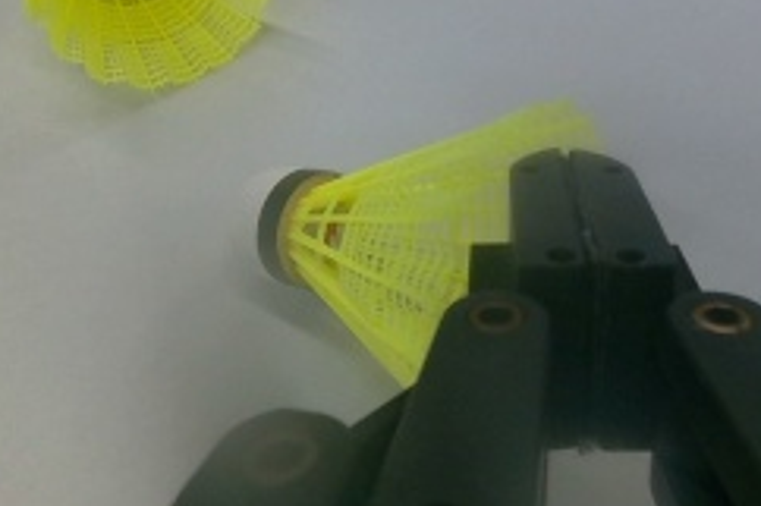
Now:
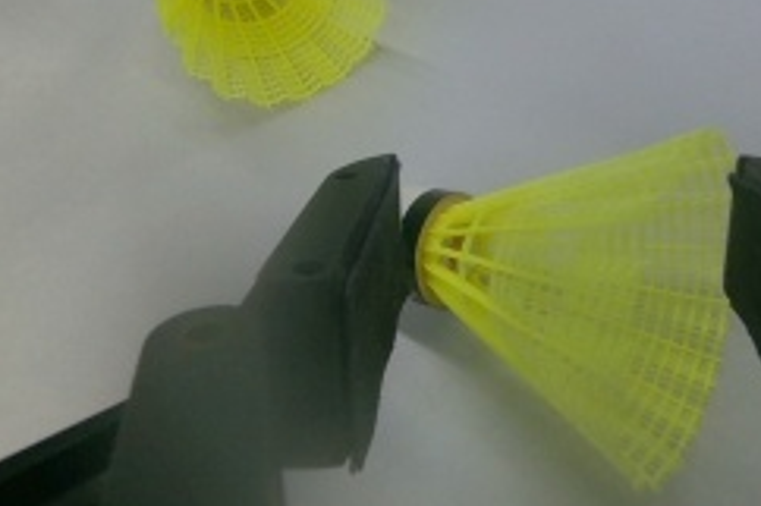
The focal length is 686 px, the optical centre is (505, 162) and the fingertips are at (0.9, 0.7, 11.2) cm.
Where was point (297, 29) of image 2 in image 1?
[182, 11]
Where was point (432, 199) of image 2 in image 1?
[296, 179]
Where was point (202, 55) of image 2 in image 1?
[75, 38]
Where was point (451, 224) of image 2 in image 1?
[312, 203]
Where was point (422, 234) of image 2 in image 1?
[285, 213]
